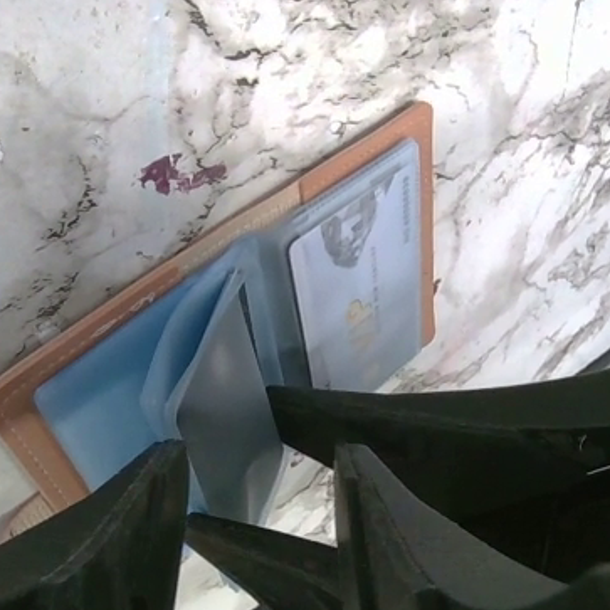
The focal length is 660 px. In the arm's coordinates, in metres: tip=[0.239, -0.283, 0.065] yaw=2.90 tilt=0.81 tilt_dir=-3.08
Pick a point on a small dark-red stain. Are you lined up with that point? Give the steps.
Small dark-red stain: at (162, 173)
Spot straight below the gripper: (194, 409)
Gap right in the image: about 0.016 m (measured in the arm's xy plane; from this camera angle, the point appears left of the landing spot)
Gap up in the image: about 0.048 m
Image right, in the arm's axes = (cos(yaw), sin(yaw)) = (cos(2.90), sin(2.90)) = (-0.971, 0.239)
Image up, in the arm's axes = (-sin(yaw), cos(yaw)) = (-0.239, -0.971)
Move = gap right * image right + gap up * image up = 0.016 * (-0.971, 0.239) + 0.048 * (-0.239, -0.971) = (-0.027, -0.043) m
New position = tip + move = (0.239, -0.283) + (-0.027, -0.043) = (0.212, -0.326) m
Length of the move = sqrt((-0.027)^2 + (-0.043)^2) = 0.051 m
Lined up (within 0.02 m)? 0.051 >= 0.02, so no
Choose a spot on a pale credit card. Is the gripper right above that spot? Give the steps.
Pale credit card: at (357, 264)
Spot straight below the gripper: (194, 409)
Gap right in the image: about 0.083 m
Gap up in the image: about 0.001 m
Image right, in the arm's axes = (cos(yaw), sin(yaw)) = (cos(2.90), sin(2.90)) = (-0.971, 0.239)
Image up, in the arm's axes = (-sin(yaw), cos(yaw)) = (-0.239, -0.971)
Move = gap right * image right + gap up * image up = 0.083 * (-0.971, 0.239) + 0.001 * (-0.239, -0.971) = (-0.081, 0.019) m
New position = tip + move = (0.239, -0.283) + (-0.081, 0.019) = (0.158, -0.264) m
Length of the move = sqrt((-0.081)^2 + 0.019^2) = 0.083 m
Lined up (within 0.02 m)? 0.083 >= 0.02, so no
